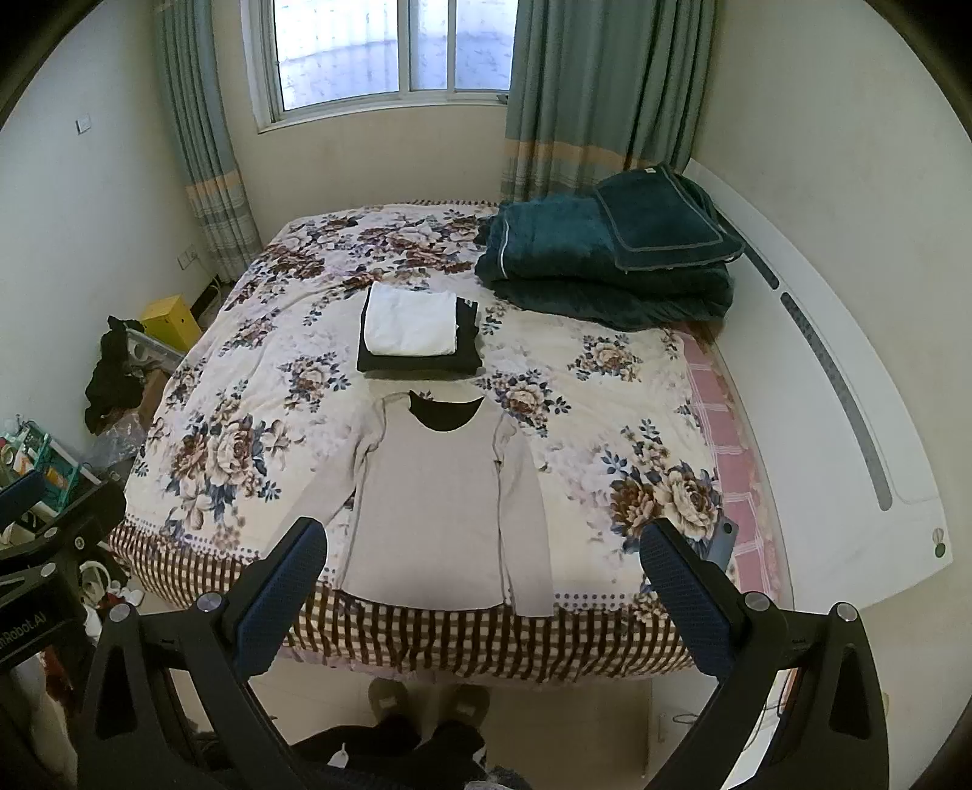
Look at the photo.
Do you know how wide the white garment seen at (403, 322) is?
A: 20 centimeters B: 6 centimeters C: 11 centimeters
A: 20 centimeters
